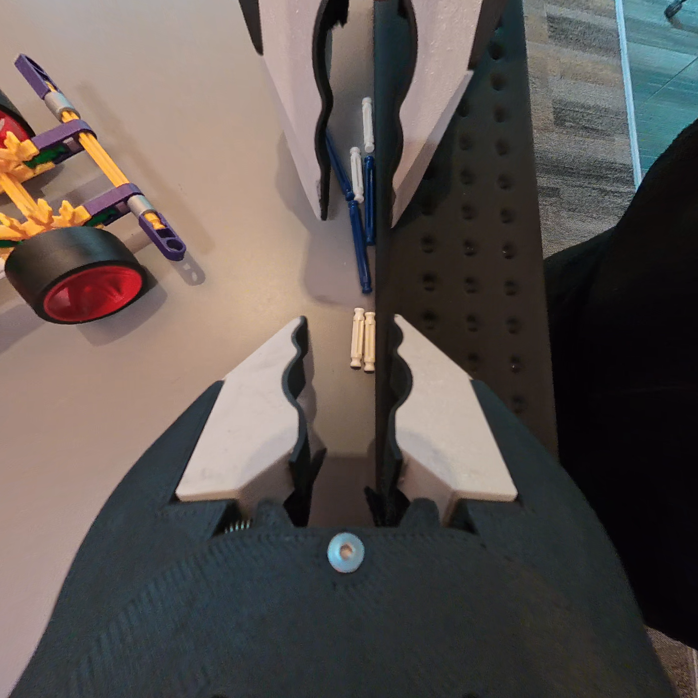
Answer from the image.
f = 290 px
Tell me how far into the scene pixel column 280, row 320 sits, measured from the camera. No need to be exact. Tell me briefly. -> Pixel column 280, row 320 has a depth from the camera of 16 centimeters.
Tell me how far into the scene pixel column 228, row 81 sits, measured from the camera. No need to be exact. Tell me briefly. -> Pixel column 228, row 81 has a depth from the camera of 18 centimeters.
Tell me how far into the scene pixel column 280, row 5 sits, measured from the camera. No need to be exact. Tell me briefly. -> Pixel column 280, row 5 has a depth from the camera of 10 centimeters.
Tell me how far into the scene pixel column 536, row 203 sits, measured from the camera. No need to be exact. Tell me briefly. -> Pixel column 536, row 203 has a depth from the camera of 17 centimeters.
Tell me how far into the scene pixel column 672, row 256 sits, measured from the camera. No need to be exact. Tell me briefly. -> Pixel column 672, row 256 has a depth from the camera of 16 centimeters.
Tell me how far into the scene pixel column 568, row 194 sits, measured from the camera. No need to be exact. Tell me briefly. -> Pixel column 568, row 194 has a depth from the camera of 139 centimeters.
